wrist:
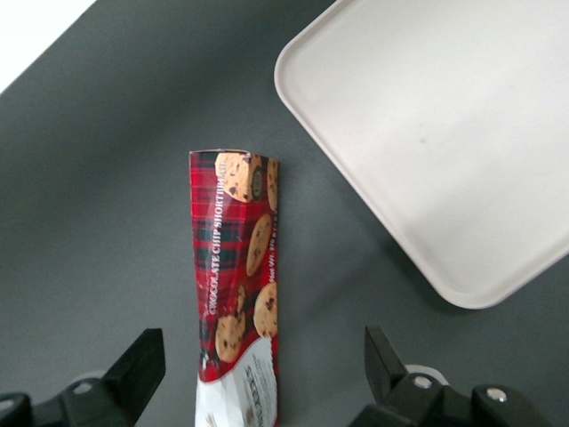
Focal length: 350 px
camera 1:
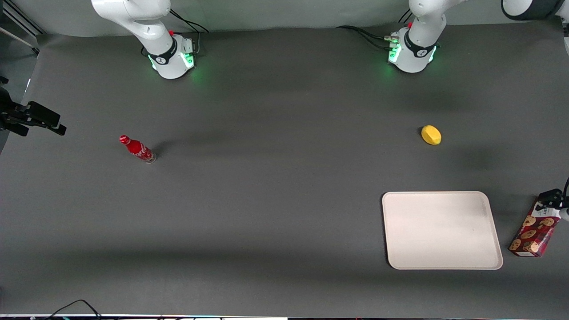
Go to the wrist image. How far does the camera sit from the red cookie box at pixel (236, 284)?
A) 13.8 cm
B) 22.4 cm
B
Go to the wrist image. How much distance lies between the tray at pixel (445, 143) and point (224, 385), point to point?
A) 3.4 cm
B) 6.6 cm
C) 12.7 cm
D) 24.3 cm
D
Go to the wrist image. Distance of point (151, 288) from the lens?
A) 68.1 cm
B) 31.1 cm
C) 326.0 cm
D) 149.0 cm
B
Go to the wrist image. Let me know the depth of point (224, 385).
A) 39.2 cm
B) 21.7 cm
B
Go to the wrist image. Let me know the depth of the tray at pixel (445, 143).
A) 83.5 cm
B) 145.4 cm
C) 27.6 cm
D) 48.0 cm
C
